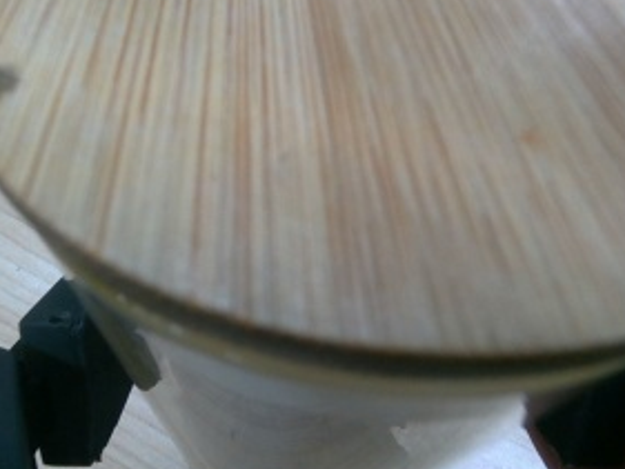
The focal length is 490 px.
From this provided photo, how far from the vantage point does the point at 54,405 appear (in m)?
0.071

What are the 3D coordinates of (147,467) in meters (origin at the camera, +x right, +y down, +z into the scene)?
(-0.055, 0.077, 0.156)

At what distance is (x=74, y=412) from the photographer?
7.2 centimetres

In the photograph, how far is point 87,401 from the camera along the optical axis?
7.2 centimetres

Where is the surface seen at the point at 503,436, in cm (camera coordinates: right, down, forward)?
(6.6, 7.0, 17.3)

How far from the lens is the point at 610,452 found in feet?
0.241

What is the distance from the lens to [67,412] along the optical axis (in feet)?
0.235

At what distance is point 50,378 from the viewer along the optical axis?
7.0 cm

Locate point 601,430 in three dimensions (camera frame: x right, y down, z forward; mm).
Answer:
(41, 28, 72)

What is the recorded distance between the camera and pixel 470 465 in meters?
0.167

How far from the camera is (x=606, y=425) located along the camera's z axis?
0.236 feet

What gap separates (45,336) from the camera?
0.225ft
